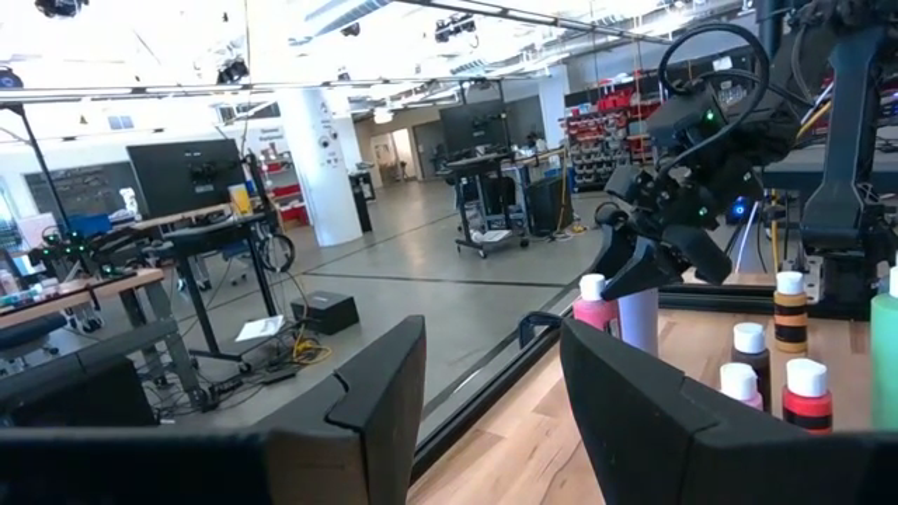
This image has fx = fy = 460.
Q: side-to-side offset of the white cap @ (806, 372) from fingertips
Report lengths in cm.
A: 28.1 cm to the right
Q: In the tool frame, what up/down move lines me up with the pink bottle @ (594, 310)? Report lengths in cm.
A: 16.7 cm down
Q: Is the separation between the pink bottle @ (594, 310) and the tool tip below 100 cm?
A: yes
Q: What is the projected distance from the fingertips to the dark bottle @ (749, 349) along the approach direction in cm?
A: about 27.5 cm
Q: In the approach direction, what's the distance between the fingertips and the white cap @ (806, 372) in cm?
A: about 22.2 cm
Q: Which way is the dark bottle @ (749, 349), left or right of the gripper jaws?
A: right
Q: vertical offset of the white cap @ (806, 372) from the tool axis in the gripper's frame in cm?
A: 16.2 cm down
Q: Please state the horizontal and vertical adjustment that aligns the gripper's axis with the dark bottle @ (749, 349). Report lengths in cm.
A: 27.0 cm to the right, 17.3 cm down
